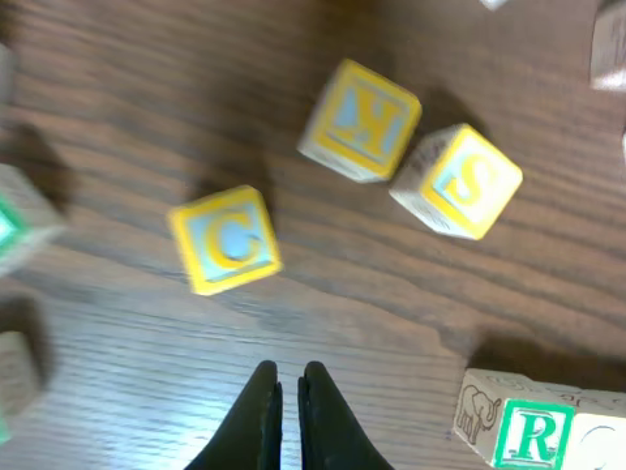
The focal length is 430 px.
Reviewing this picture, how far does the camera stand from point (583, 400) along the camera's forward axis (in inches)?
7.39

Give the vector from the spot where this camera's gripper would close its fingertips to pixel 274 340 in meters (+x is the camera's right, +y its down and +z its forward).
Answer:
(-0.009, 0.010, 0.081)

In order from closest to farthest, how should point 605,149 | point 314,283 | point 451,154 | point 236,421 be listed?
point 236,421, point 451,154, point 314,283, point 605,149

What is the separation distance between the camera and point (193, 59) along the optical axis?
0.530ft

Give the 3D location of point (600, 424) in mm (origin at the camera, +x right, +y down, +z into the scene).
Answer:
(113, 75, 172)

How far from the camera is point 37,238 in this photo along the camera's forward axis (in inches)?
5.61

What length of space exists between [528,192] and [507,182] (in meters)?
0.043

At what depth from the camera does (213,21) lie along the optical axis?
0.531 ft

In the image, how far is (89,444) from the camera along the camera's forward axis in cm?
16.5

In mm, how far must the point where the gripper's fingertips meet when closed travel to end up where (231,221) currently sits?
62

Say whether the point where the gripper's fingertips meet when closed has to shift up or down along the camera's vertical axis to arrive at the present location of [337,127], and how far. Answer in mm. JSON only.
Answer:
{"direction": "up", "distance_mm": 70}

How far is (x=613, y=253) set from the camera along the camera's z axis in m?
0.203

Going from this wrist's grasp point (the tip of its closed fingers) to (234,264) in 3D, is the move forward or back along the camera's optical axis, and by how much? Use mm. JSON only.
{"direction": "forward", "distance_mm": 46}

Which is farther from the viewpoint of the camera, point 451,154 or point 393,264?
point 393,264

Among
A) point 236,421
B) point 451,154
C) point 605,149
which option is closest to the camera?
point 236,421

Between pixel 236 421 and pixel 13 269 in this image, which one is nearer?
pixel 236 421

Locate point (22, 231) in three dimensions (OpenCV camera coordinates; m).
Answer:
(-0.092, -0.001, 0.127)

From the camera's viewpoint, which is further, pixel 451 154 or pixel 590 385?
pixel 590 385

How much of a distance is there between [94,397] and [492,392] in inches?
6.31

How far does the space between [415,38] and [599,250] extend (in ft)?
0.418

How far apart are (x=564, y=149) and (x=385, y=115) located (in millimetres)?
99

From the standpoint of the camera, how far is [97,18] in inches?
6.06

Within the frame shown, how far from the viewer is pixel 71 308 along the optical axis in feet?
0.524

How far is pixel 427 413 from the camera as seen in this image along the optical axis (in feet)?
0.628

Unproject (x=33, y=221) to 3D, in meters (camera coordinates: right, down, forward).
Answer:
(-0.092, -0.004, 0.133)

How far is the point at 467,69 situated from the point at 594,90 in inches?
2.40

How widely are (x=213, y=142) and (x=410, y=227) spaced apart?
8.9 centimetres
